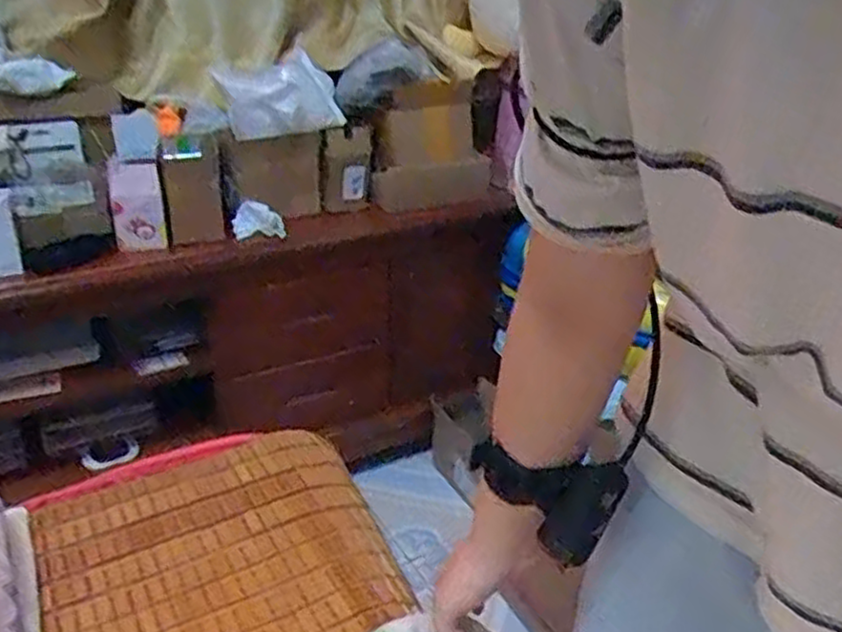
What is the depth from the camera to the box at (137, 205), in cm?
112.5
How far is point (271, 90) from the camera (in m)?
1.162
